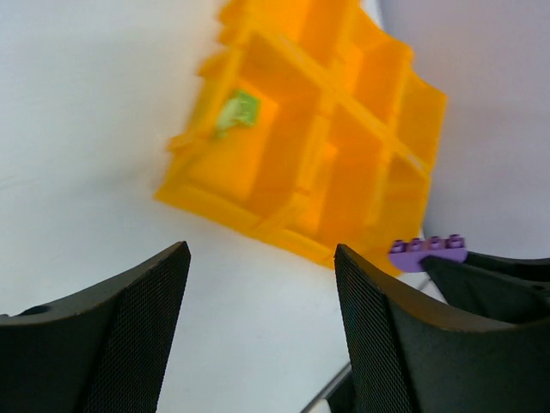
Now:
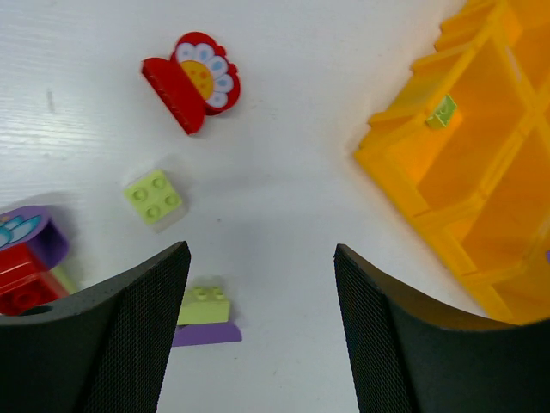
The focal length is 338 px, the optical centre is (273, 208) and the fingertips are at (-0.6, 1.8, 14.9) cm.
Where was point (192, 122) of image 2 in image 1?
out of view
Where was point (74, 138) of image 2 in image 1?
out of view
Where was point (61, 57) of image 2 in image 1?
out of view
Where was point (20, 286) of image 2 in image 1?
out of view
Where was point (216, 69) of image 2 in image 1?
out of view
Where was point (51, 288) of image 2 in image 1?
out of view
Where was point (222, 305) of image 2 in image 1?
out of view
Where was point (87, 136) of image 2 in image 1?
out of view
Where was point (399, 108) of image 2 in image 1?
[195, 125]
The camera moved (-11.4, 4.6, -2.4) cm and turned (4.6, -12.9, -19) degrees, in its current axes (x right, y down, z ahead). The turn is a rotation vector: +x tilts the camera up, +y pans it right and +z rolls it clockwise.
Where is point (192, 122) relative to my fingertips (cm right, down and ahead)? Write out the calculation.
In image 1: out of view, so can't triangulate
Estimated depth ~ 26.3 cm
Right of the camera = (x - centre x) * depth / focal length = (192 - 273) * 26.3 / 338 = -6.3 cm
Down from the camera = (y - centre y) * depth / focal length = (122 - 208) * 26.3 / 338 = -6.7 cm
Offset = (right, down, depth) - fingertips = (-6.3, -6.7, 26.3) - (-0.6, 1.8, 14.9) = (-5.7, -8.5, 11.4) cm
Between the fingers? no
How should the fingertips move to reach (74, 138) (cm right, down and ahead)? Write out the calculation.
In image 1: out of view, so can't triangulate
Estimated depth ~ 25.8 cm
Right of the camera ~ -15.5 cm
Down from the camera ~ -5.4 cm
Offset = (right, down, depth) - fingertips = (-15.5, -5.4, 25.8) - (-0.6, 1.8, 14.9) = (-14.9, -7.2, 10.9) cm
Between the fingers? no
